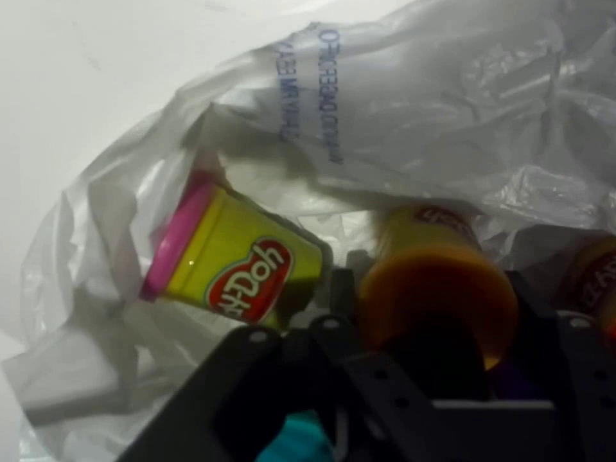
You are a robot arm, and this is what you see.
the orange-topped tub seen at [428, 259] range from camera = 137 millimeters
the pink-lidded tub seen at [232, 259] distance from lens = 159 millimeters
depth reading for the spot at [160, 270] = 153 millimeters
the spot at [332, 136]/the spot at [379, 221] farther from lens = the spot at [379, 221]
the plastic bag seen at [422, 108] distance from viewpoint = 145 millimeters
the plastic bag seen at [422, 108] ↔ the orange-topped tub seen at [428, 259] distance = 47 millimeters
